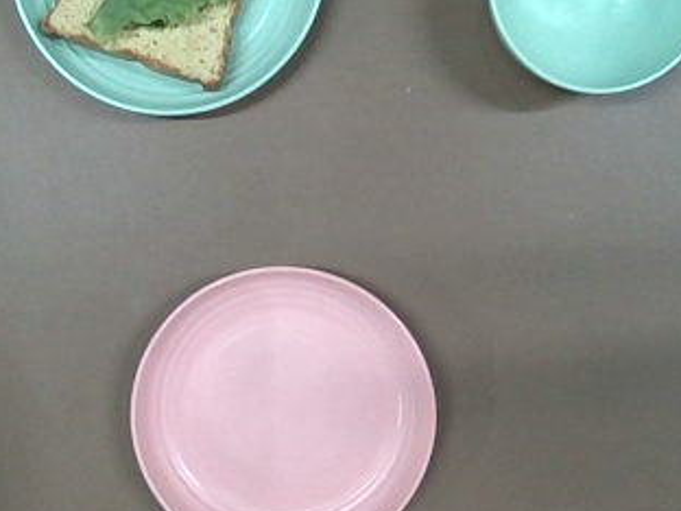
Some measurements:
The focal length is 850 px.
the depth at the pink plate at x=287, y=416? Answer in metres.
Looks like 0.564 m.
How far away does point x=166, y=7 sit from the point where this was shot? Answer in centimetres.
I'd say 50.8 cm.
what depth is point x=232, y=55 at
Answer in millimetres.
Estimated at 538 mm.
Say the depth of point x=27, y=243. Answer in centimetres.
54.6 cm or so.
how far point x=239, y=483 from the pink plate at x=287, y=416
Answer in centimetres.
Best guess: 5.7 cm.
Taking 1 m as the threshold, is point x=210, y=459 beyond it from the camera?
No
